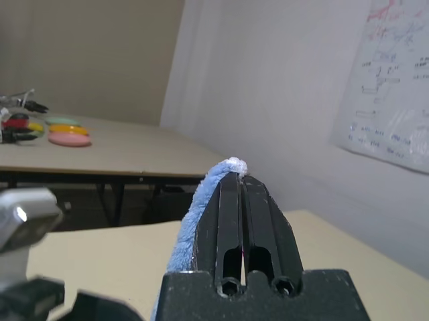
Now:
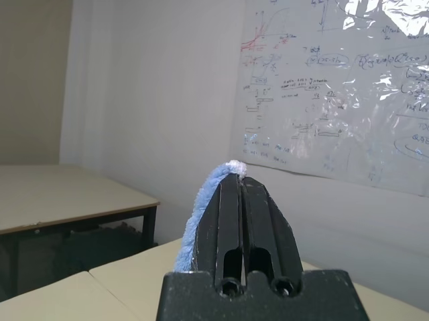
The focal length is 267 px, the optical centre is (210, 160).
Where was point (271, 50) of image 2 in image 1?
[411, 19]
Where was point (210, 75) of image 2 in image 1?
[323, 49]
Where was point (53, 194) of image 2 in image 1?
[153, 152]
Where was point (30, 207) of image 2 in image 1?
[135, 159]
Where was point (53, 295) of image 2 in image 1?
[152, 235]
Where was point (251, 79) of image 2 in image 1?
[374, 55]
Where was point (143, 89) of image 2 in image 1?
[246, 63]
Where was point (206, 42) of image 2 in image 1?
[324, 12]
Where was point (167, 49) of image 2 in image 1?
[278, 21]
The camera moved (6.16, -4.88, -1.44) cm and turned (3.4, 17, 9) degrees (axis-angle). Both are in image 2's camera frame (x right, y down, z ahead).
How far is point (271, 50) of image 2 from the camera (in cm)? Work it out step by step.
In image 1: (411, 19)
Lens distortion: small
With the camera's turn undone = (411, 19) rotated by (-3.4, -17, -9) degrees = (286, 37)
Disparity in x = 286 − 271 = 15 px
Pixels from centre = 286 − 210 = 76 px
Depth = (focal length × move right − pixels from centre × move ahead) / disparity = (267 × 6.16 − 76 × (-1.44)) / 15 = (1644.72 − (-109.44)) / 15 = 1754.16 / 15 = 116.9 cm
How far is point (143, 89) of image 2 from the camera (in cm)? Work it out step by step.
In image 1: (246, 63)
Lens distortion: small
With the camera's turn undone = (246, 63) rotated by (-3.4, -17, -9) degrees = (152, 81)
Disparity in x = 152 − 143 = 9 px, too small to triangulate
Estimated depth ≈ 169.4 cm
